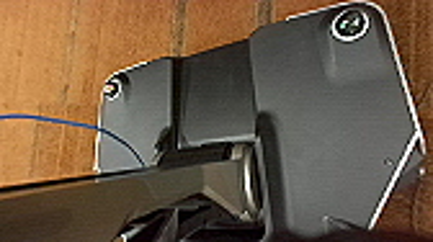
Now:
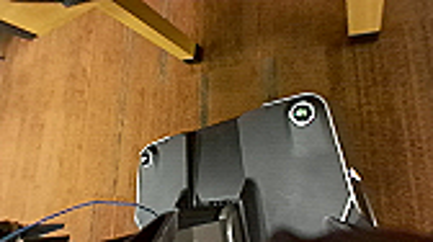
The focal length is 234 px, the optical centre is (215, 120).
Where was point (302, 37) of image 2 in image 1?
out of view
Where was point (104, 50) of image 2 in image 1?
out of view
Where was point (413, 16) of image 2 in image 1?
out of view
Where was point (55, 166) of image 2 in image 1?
out of view
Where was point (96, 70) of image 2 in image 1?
out of view
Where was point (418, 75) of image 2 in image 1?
out of view
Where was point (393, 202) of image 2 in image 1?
hidden
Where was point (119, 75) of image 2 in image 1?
out of view
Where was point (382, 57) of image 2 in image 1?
out of view
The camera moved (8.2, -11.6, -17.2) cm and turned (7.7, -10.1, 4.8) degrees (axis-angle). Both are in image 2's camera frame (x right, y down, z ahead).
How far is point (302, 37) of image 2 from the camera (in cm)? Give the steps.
Match in image 1: out of view, so can't triangulate
Depth ≈ 85.7 cm
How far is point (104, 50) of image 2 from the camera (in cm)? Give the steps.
Match in image 1: out of view, so can't triangulate
Depth ≈ 164.3 cm
